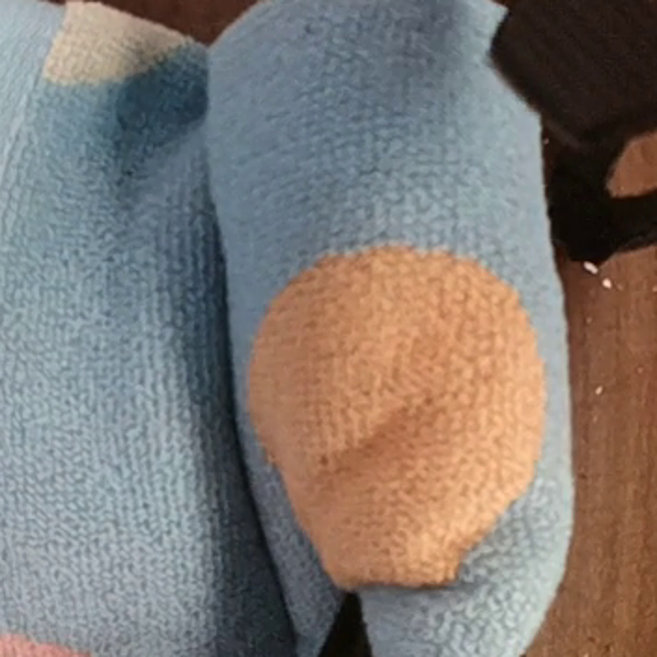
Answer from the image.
claw alignment to the blue towel at pixel (293, 284) (centimetres; count right and up as positive): [-1.5, 5.9]
